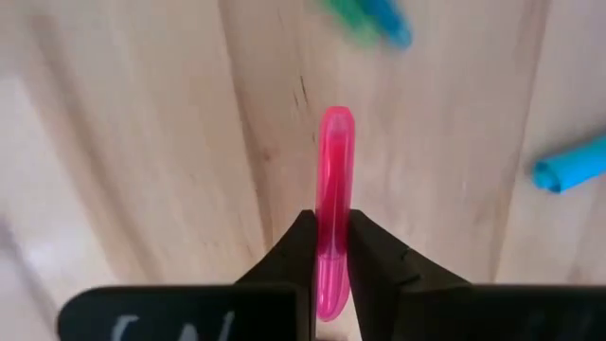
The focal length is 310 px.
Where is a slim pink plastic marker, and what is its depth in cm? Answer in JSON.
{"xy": [337, 129], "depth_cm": 8.7}
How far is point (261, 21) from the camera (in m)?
0.129
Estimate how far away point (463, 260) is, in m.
0.185
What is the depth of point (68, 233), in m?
0.168
